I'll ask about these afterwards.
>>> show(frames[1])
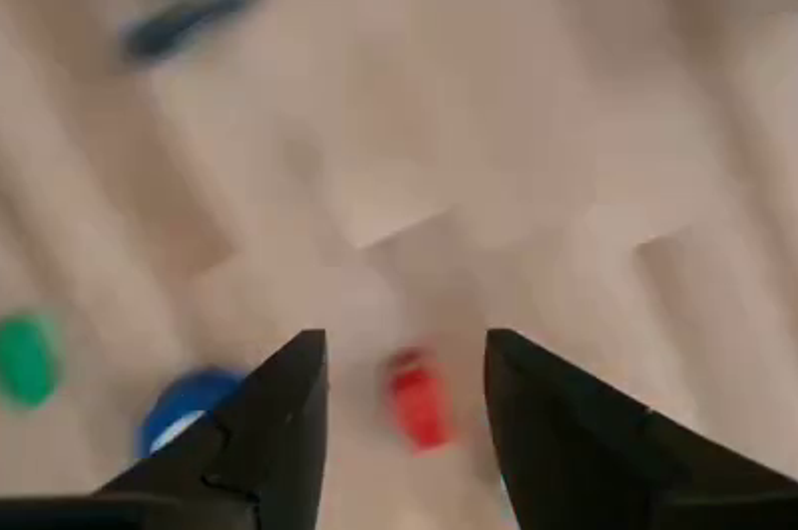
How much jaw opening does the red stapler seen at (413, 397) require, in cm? 2.3
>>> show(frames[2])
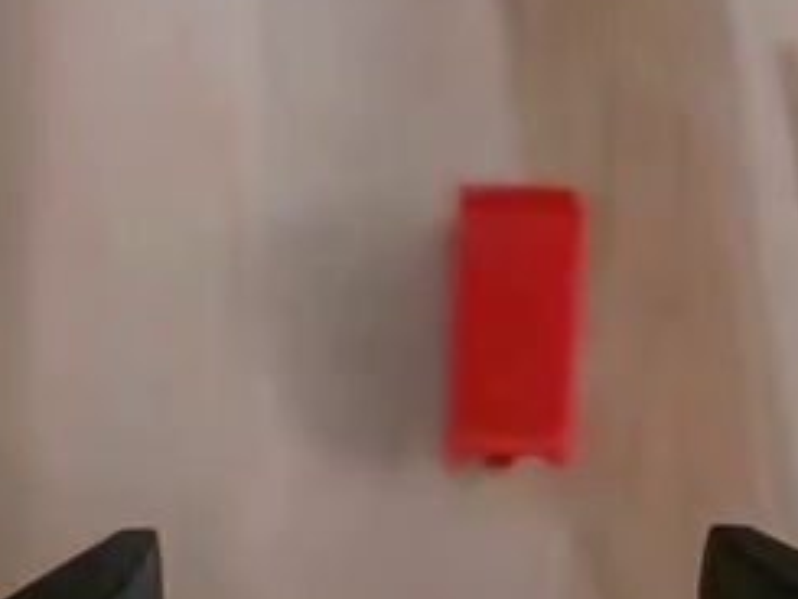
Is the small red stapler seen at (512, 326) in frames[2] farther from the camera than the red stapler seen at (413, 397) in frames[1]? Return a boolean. false
